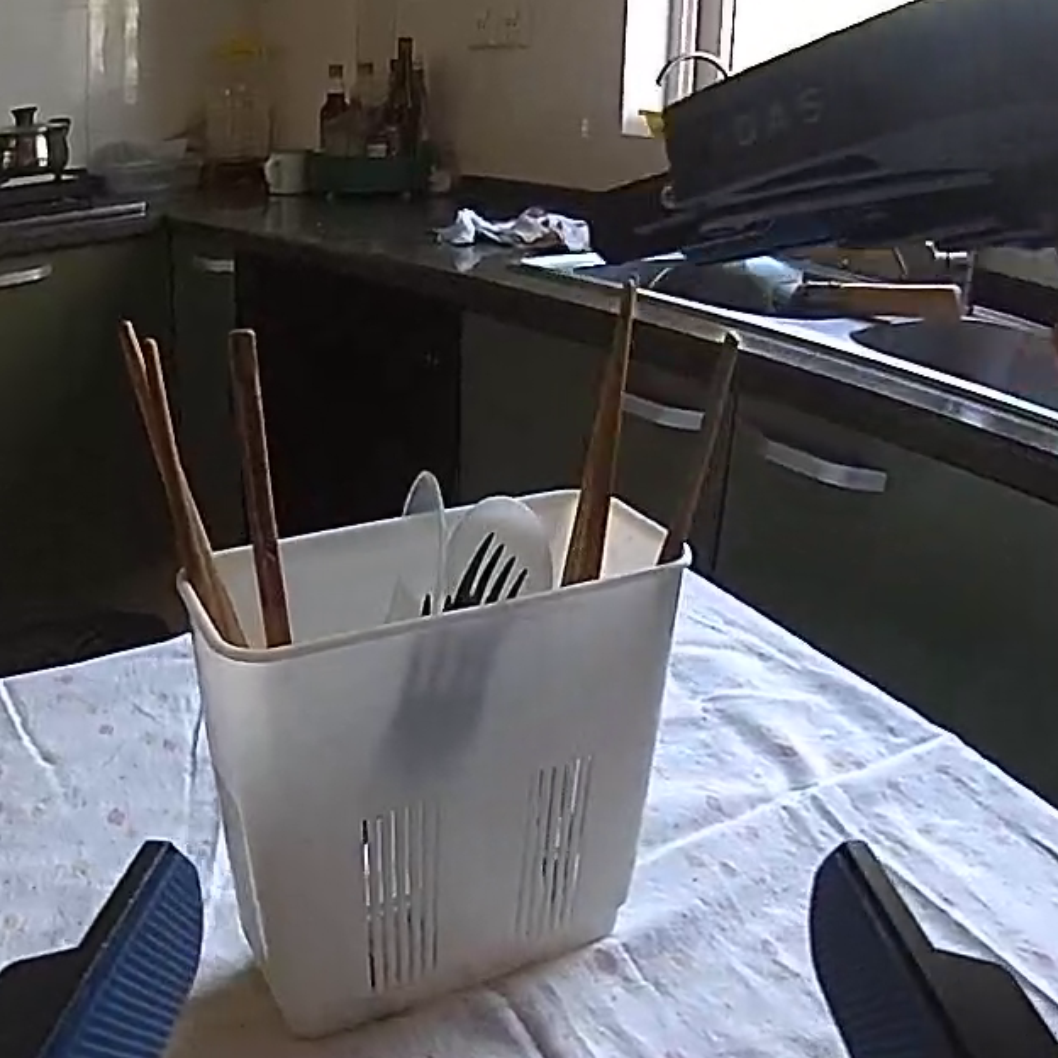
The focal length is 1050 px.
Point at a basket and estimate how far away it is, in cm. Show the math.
Pixel: (431, 792)
Endpoints: (220, 801), (659, 720)
Size in pixels = sqrt((659 - 220)**2 + (801 - 720)**2) = 446 px
True size ~ 14.0 cm
Distance from the camera = focal length * true size / size in pixels = 1050 * 14.0 / 446 = 33.0 cm
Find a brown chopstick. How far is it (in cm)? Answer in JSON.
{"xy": [253, 448], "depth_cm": 29.5}
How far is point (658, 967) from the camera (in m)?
0.371
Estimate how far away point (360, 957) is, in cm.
32.2
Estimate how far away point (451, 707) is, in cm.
29.0
